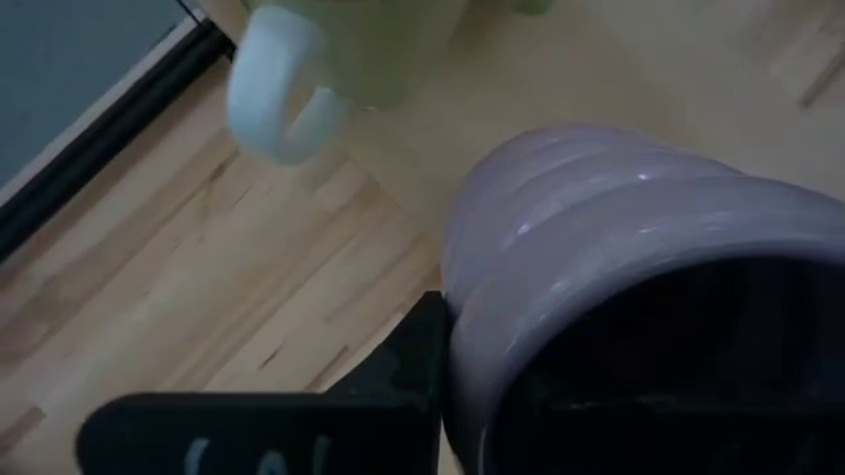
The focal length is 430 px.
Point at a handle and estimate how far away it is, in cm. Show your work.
Location: (283, 40)
Edge pixels: (265, 156), (313, 24)
Size in the image = √((313 − 265)² + (156 − 24)²) = 140 px
Actual size ≈ 3.8 cm
Depth = focal length × actual size ÷ size in the image = 430 × 3.8 ÷ 140 = 11.7 cm
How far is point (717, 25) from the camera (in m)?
0.232
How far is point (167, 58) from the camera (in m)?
0.329
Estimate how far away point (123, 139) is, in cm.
32.8
